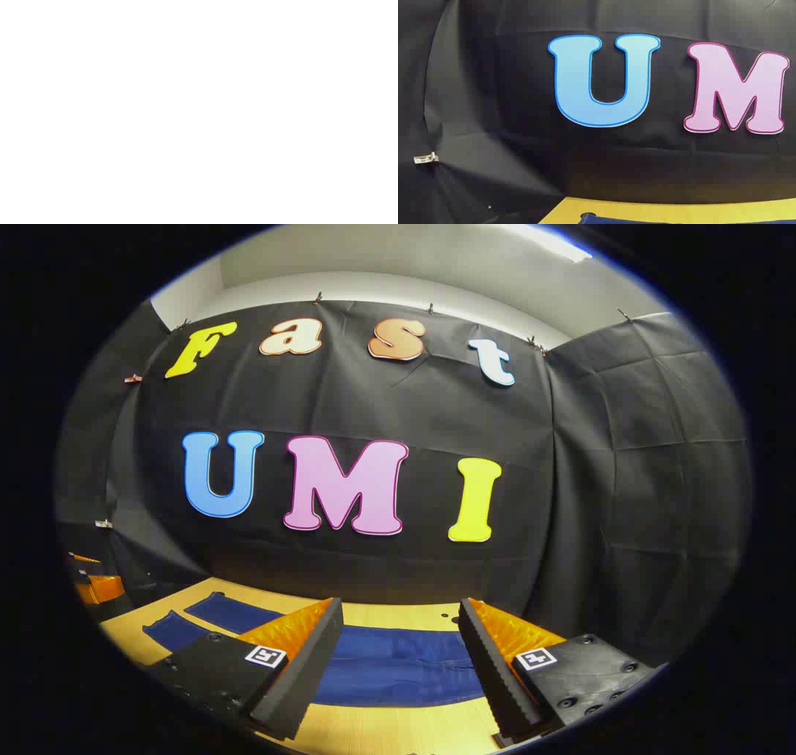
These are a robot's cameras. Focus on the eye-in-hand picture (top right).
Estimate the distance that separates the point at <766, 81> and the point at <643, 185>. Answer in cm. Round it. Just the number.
60

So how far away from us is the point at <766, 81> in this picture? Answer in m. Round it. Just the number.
0.59

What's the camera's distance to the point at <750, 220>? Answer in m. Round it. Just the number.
0.53

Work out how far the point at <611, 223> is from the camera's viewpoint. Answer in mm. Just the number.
602

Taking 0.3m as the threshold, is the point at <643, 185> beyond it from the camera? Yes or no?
yes

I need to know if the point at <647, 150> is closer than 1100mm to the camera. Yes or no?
yes

